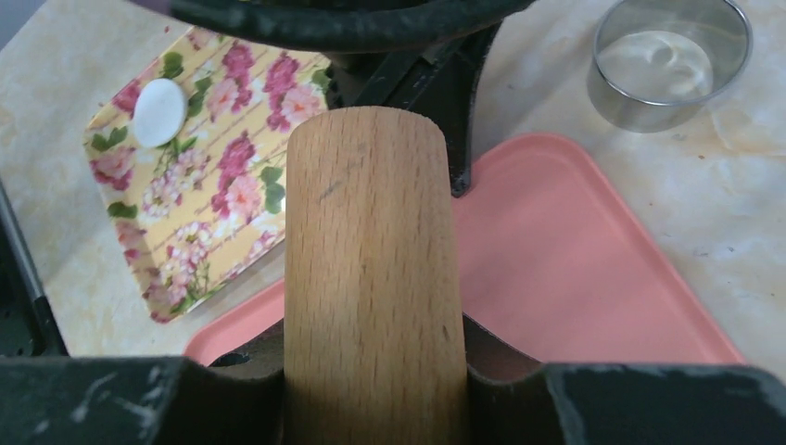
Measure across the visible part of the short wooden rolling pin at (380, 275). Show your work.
Physical span ~ 3.3 cm
Edges: (285, 275), (457, 275)
Span in pixels = 457 - 285 = 172 px
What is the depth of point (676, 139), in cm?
22.4
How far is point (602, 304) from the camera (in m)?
0.22
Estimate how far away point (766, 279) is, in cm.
20.0
